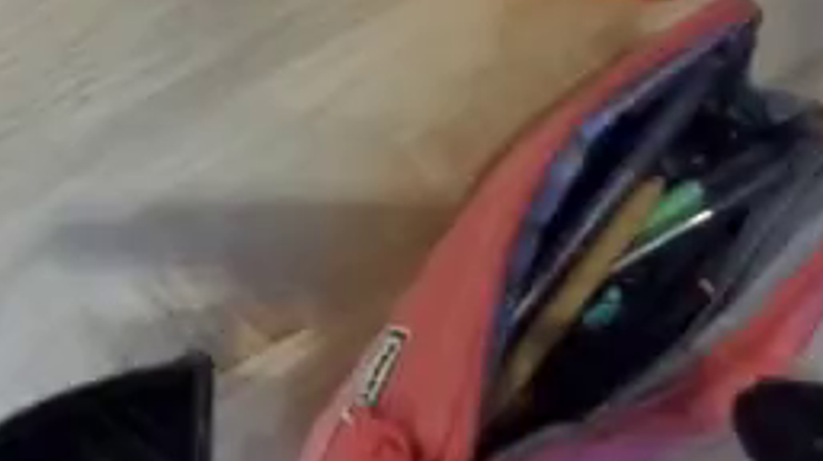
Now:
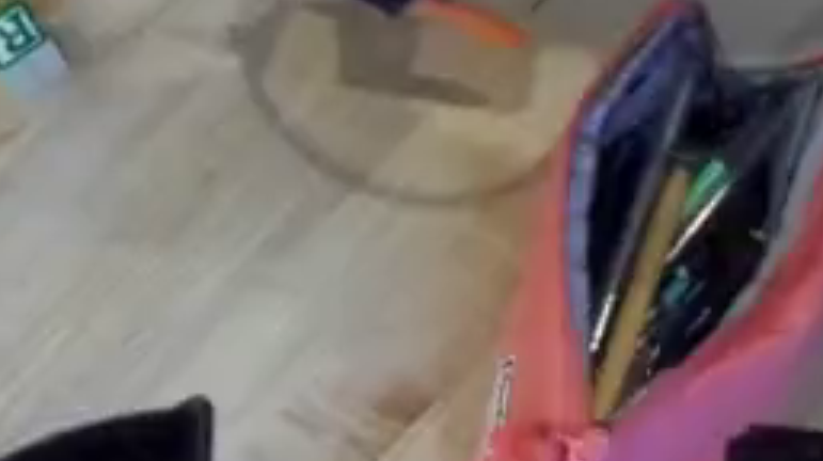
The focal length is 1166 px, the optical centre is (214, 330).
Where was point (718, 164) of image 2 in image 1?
[698, 187]
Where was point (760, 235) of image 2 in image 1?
[710, 289]
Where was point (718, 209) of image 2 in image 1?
[680, 237]
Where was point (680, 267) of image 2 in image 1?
[615, 286]
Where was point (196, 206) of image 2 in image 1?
[115, 9]
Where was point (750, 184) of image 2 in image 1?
[724, 224]
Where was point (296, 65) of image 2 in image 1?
out of view
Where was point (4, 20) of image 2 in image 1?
out of view
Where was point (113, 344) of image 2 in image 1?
out of view
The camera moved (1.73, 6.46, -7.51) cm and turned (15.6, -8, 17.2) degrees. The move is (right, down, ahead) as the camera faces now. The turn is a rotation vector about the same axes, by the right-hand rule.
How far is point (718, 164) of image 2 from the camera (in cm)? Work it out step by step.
Same point in image 1: (698, 187)
Lens distortion: small
Corrected for the turn = (698, 187) rotated by (-15.6, 8, -17.2) degrees = (871, 333)
Disparity in y = 333 - 164 = 169 px
Pixels from centre = 333 - 330 = 3 px
Depth = (focal length × move down - pixels from centre × move ahead) / disparity = (1166 × 6.46 - 3 × (-7.51)) / 169 = (7532.36 - (-22.53)) / 169 = 7554.89 / 169 = 44.7 cm
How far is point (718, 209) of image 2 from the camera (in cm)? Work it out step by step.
Same point in image 1: (680, 237)
Lens distortion: small
Corrected for the turn = (680, 237) rotated by (-15.6, 8, -17.2) degrees = (875, 387)
Disparity in y = 387 - 209 = 178 px
Pixels from centre = 387 - 330 = 57 px
Depth = (focal length × move down - pixels from centre × move ahead) / disparity = (1166 × 6.46 - 57 × (-7.51)) / 178 = (7532.36 - (-428.07)) / 178 = 7960.43 / 178 = 44.7 cm
